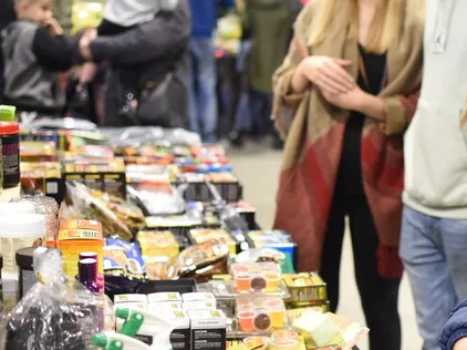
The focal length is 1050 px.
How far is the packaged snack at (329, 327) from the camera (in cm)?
226.4
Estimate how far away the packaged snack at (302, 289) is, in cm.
248.6
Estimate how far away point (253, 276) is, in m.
2.426
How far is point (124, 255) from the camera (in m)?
2.514
